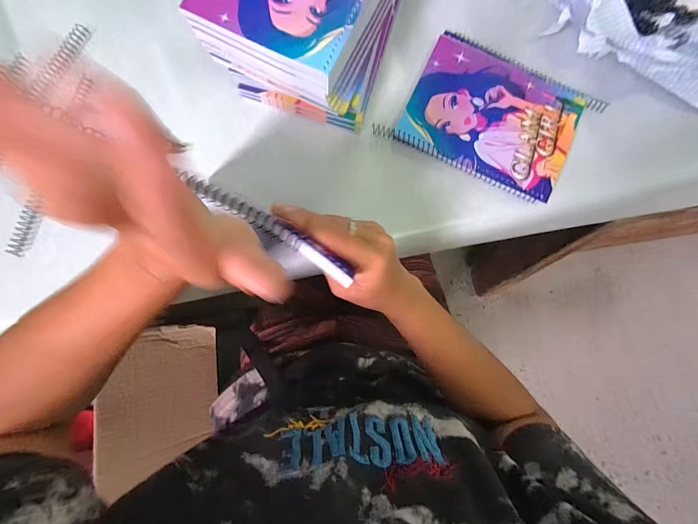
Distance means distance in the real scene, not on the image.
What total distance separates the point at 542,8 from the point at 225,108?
429 millimetres

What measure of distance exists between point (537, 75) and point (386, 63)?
0.19 metres

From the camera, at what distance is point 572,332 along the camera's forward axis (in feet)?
3.86

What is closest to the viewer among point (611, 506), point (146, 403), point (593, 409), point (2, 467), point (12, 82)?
point (2, 467)

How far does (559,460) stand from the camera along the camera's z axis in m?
0.25

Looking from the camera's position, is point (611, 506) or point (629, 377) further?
point (629, 377)

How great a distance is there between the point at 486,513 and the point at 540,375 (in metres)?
1.15

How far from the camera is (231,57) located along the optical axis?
0.32 metres

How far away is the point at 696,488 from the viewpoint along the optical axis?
3.667 ft

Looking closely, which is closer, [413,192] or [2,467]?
[2,467]

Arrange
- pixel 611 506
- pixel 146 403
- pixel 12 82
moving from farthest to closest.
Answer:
1. pixel 146 403
2. pixel 12 82
3. pixel 611 506

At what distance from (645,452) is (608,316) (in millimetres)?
491

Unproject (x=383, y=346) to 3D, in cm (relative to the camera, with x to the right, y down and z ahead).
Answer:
(4.8, 11.5, 42.8)

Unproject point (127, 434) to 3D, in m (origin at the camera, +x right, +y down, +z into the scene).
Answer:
(-0.319, 0.248, 0.449)

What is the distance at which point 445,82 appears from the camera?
37.9 centimetres

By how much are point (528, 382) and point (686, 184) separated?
2.954ft

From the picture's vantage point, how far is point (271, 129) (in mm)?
373

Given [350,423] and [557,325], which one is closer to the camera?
[350,423]

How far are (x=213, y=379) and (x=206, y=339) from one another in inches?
2.80

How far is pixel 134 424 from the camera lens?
457 mm

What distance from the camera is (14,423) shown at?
7.87 inches

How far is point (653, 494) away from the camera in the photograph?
1129mm

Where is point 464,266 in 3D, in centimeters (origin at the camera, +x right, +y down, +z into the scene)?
(43.5, 1.9, 117.9)
